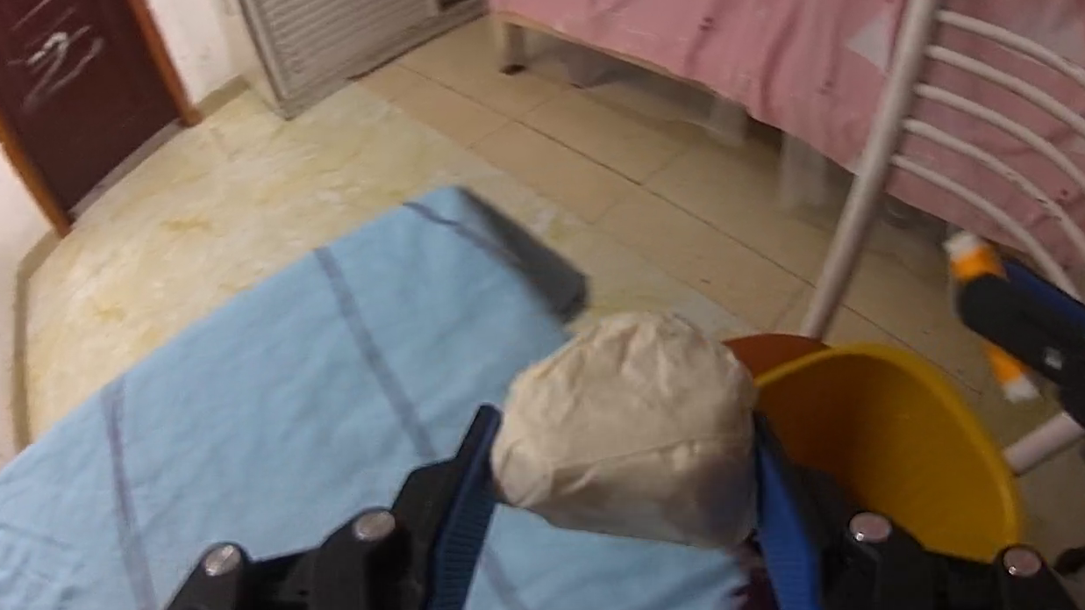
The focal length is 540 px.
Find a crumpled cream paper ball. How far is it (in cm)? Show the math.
Position in the image: (627, 432)
Opposite edges: (502, 407), (753, 440)
Size in the image = sqrt((753 - 502)**2 + (440 - 407)**2) = 253 px
Real size ~ 5.4 cm
Distance = focal length * real size / size in the image = 540 * 5.4 / 253 = 11.5 cm
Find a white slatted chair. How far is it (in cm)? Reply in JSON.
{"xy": [913, 57], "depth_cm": 37.0}
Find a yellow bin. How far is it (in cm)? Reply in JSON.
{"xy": [921, 454], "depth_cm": 35.1}
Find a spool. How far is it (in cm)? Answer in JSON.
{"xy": [978, 269], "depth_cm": 14.7}
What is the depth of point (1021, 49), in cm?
29.6
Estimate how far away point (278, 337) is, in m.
0.228
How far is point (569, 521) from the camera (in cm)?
10.7
